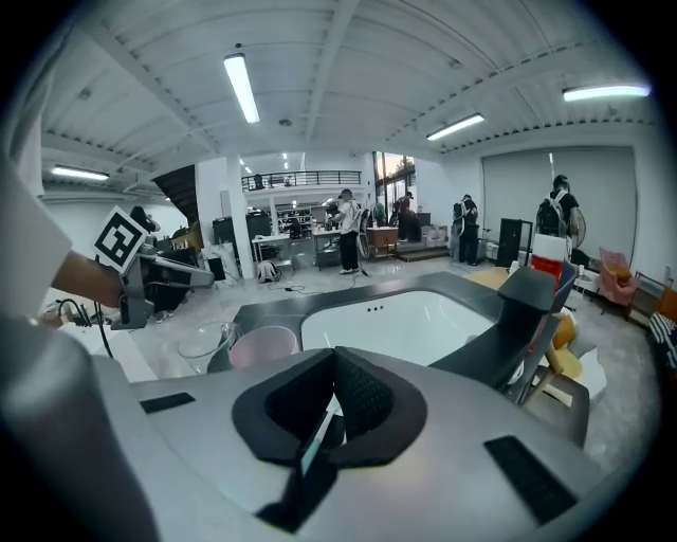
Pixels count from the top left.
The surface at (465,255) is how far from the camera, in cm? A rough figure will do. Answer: 306cm
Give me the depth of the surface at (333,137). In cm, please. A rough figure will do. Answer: 288cm
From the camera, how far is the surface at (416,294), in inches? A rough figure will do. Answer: 20in
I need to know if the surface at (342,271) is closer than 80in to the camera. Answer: Nope
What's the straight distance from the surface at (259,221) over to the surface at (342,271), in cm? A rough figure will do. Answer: 205cm
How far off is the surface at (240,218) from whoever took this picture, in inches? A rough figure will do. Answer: 112in
